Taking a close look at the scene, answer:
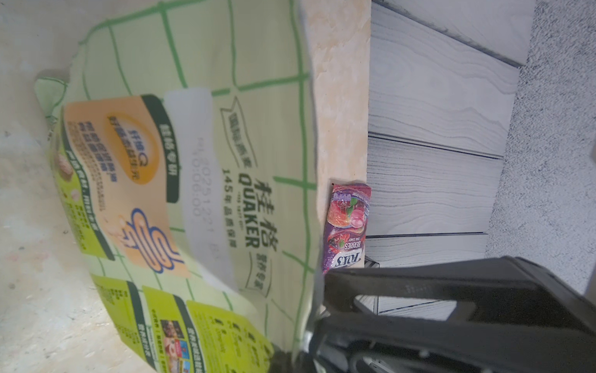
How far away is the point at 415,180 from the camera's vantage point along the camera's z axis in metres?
0.54

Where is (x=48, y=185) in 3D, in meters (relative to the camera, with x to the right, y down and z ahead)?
(-0.178, -0.001, 0.175)

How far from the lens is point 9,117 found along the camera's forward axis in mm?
159

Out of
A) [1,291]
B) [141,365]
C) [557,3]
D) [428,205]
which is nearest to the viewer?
[1,291]

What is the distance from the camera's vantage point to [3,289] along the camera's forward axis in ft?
0.53

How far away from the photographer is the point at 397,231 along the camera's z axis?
59.0cm

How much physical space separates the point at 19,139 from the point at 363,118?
0.45 metres

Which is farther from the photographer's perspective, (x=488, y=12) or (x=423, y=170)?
(x=423, y=170)

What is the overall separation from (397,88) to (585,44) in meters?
0.23

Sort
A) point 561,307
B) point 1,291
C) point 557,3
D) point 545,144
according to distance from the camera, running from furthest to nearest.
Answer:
1. point 545,144
2. point 557,3
3. point 1,291
4. point 561,307

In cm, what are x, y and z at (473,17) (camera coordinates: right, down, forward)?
(26.8, -24.1, 43.9)

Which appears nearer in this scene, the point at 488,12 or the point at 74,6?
the point at 74,6

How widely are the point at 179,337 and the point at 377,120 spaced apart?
0.51m

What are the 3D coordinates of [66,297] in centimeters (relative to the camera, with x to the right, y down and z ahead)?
(-18.3, 8.2, 18.8)

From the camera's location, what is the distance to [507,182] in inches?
19.03

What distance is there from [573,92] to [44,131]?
61.9 cm

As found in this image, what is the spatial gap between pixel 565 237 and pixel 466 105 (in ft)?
0.84

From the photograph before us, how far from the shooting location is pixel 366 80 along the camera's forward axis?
0.48 m

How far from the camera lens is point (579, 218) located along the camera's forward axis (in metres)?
0.43

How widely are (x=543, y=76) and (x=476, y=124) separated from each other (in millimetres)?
95

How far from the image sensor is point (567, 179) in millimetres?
430

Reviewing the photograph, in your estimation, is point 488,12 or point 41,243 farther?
point 488,12

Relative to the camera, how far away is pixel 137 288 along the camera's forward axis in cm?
13.0
